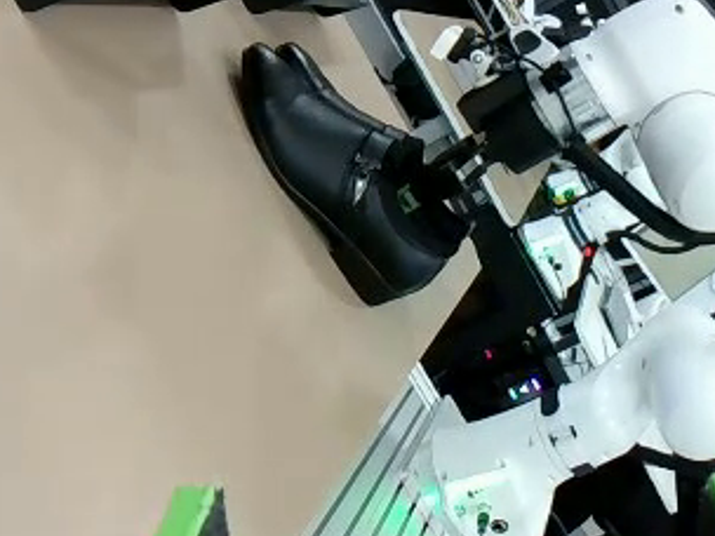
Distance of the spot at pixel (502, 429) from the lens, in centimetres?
103.2 centimetres, roughly.

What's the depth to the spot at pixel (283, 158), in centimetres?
Close to 74.8 centimetres.

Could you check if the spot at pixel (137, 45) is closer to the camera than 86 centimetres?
yes

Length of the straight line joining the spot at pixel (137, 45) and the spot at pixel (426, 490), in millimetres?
roughly 618 millimetres

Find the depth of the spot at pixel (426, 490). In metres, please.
About 0.996 metres.

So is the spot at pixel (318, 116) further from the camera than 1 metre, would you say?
no

